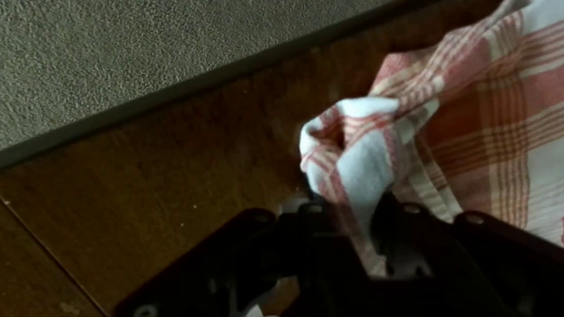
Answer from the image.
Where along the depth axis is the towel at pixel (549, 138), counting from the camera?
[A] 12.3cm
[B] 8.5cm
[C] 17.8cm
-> [C] 17.8cm
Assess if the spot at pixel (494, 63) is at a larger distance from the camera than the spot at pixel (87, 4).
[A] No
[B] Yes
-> [A] No
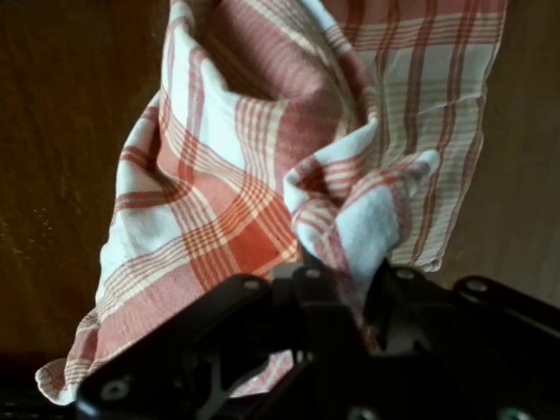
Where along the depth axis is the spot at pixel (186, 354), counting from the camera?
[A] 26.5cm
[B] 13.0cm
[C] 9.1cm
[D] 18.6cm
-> [C] 9.1cm
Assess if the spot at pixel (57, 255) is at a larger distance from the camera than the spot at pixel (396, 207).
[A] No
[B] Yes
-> [B] Yes
